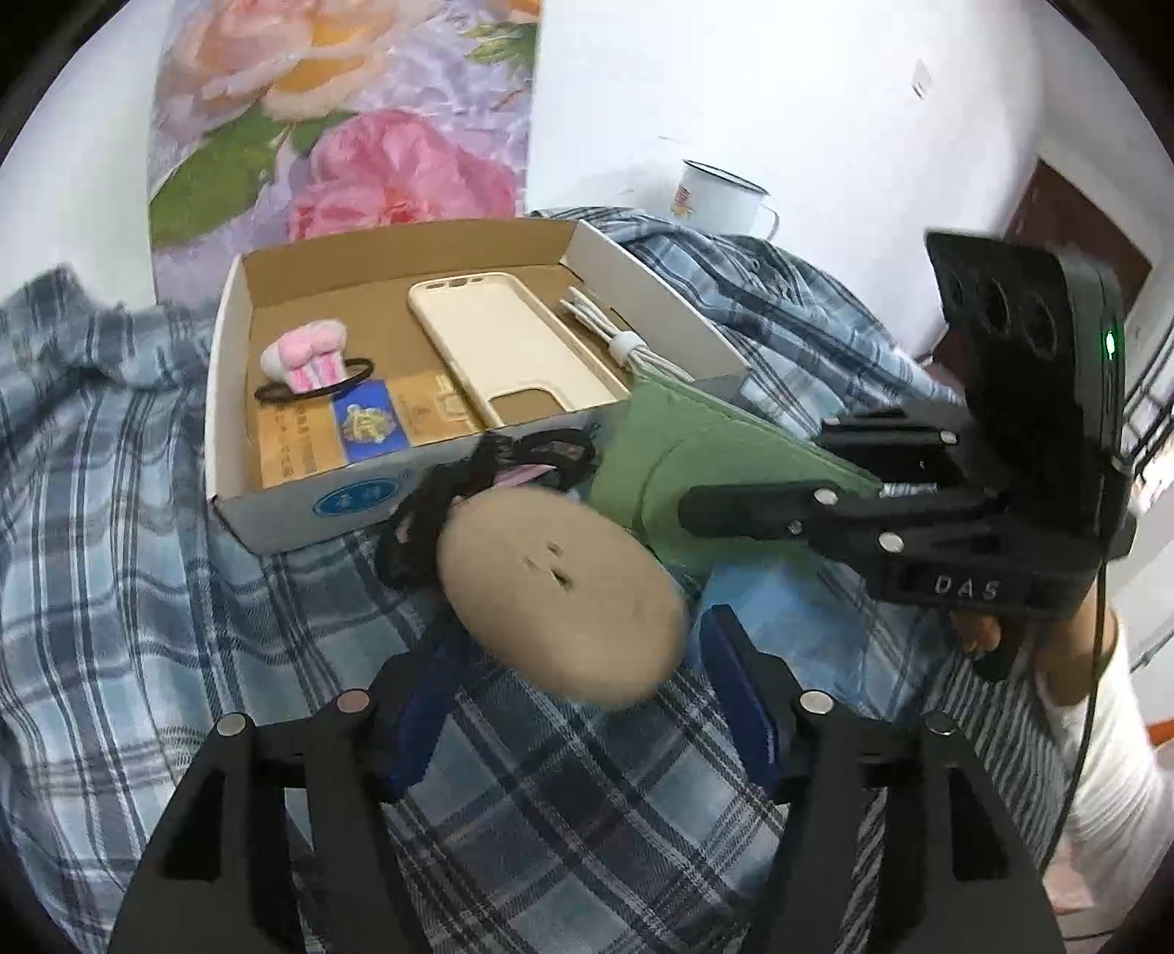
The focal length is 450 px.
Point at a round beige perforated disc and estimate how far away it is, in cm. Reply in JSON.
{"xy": [544, 581], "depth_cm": 10.7}
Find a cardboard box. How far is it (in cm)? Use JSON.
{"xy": [356, 279], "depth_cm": 23.5}
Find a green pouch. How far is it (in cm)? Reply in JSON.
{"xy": [679, 439], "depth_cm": 14.5}
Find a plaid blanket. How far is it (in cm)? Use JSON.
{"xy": [556, 826], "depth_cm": 10.9}
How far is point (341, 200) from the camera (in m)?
0.232
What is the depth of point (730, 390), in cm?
22.1
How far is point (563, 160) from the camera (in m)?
0.400
